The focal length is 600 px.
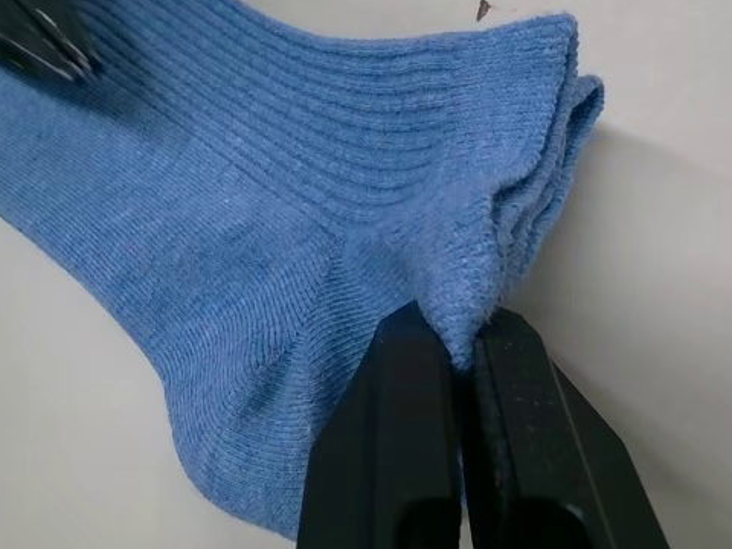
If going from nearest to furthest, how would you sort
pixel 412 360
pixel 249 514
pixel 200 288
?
pixel 412 360, pixel 249 514, pixel 200 288

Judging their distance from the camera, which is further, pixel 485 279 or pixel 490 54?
pixel 490 54

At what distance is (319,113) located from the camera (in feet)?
0.413

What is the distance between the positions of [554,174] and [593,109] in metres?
0.016

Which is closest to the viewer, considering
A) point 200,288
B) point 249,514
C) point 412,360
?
point 412,360

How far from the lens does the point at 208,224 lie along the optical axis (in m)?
0.127

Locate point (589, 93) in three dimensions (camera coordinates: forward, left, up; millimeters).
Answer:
(101, -39, 32)

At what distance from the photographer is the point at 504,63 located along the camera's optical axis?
10.1 centimetres

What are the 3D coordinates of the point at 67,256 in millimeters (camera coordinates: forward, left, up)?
(137, 67, 4)

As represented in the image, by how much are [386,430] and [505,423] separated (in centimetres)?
1.2

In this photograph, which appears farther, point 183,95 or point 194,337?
point 183,95

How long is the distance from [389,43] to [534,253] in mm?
53

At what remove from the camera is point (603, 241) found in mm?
105

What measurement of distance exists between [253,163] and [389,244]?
0.148 feet

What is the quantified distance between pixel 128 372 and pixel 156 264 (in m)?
0.023

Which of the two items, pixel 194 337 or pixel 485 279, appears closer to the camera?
pixel 485 279

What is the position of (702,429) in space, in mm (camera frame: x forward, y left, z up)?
(94, -54, -25)

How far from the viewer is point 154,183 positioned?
5.35 inches

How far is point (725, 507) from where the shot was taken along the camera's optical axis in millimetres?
90

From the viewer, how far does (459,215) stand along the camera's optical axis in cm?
8.6

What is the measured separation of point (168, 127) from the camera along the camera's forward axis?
142mm

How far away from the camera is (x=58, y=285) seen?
13.8 centimetres

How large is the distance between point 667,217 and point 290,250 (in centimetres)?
7.0
